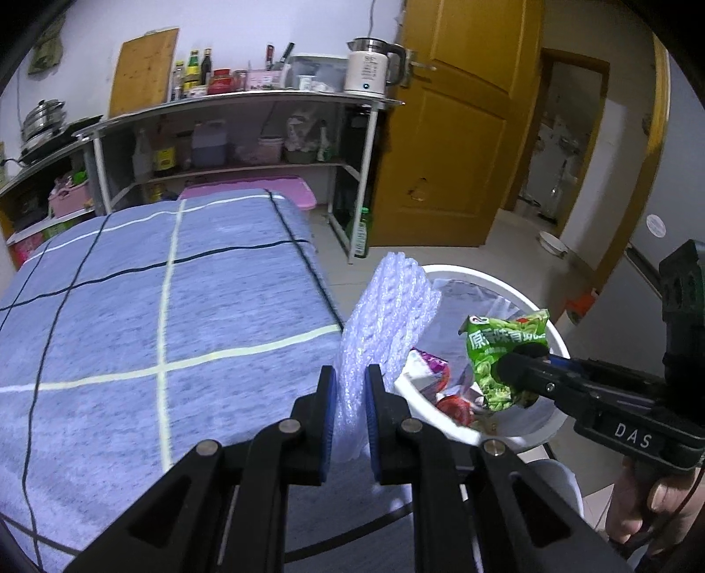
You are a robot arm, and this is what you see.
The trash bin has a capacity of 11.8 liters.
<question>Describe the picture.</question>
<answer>A gripper holds a white foam-like wrap beside a table with a blue checked cloth, while another gripper holds a green packet over a lined bin, with kitchen shelves and a wooden door behind.</answer>
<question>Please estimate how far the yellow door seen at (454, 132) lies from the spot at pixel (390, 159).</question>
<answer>That's roughly 35.5cm.</answer>
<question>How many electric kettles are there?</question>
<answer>There is one electric kettle.</answer>
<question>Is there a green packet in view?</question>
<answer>Yes, a green packet is held over the bin.</answer>
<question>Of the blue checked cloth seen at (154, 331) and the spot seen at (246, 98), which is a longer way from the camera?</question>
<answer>The farther one is the spot seen at (246, 98).</answer>
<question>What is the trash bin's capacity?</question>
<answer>The trash bin's capacity is 11.8 liters.</answer>
